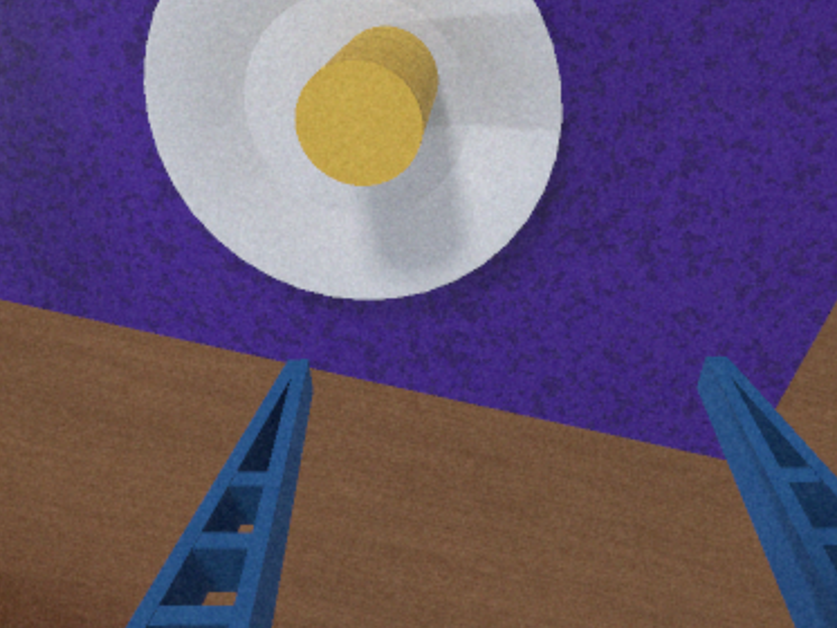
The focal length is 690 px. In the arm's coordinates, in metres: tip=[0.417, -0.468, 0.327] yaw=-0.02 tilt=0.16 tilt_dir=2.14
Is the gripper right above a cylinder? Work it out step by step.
Cylinder: pixel (369, 106)
Spot straight below the gripper: (500, 48)
Gap right in the image ≈ -0.049 m
Gap up in the image ≈ -0.009 m
Image right, in the arm's axes = (cos(yaw), sin(yaw)) = (cos(-0.02), sin(-0.02)) = (1.000, -0.020)
Image up, in the arm's axes = (-sin(yaw), cos(yaw)) = (0.020, 1.000)
Move = gap right × image right + gap up × image up = -0.049 × (1.000, -0.020) + (-0.009) × (0.020, 1.000) = (-0.049, -0.008) m
Target = tip + move = (0.417, -0.468) + (-0.049, -0.008) = (0.368, -0.476) m
Length of the move = √((-0.049)² + (-0.008)²) = 0.050 m
Lined up (within 0.02 m)? 0.050 ≥ 0.02, so no
